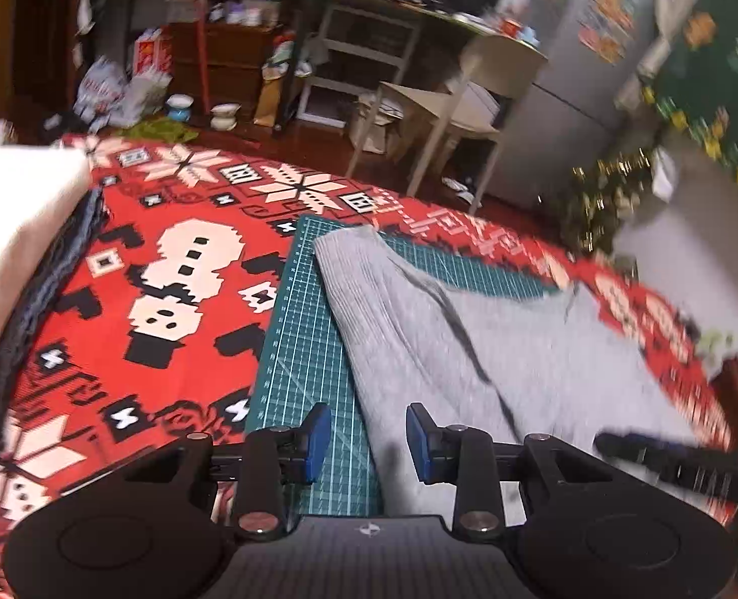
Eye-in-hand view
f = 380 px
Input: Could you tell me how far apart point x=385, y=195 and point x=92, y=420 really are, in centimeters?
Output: About 35.2 centimeters.
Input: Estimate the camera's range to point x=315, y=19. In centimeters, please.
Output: About 140.7 centimeters.
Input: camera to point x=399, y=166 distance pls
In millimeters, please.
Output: About 1622 millimeters.
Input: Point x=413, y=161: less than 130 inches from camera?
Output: Yes.
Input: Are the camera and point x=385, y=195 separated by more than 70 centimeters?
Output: No.
